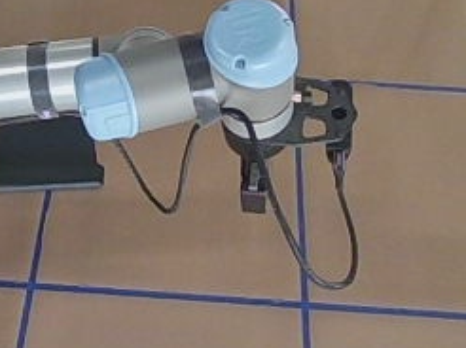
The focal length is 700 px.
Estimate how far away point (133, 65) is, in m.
0.597
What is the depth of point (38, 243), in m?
1.058
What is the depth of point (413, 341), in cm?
97.8
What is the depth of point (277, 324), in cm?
99.2
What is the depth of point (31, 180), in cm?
110.6
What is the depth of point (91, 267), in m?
1.038
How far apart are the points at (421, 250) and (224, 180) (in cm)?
31.5
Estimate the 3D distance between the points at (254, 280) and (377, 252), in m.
0.194
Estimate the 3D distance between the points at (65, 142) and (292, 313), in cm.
44.7
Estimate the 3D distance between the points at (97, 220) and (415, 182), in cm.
51.1
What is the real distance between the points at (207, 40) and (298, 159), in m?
0.595
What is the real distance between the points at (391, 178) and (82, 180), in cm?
49.5
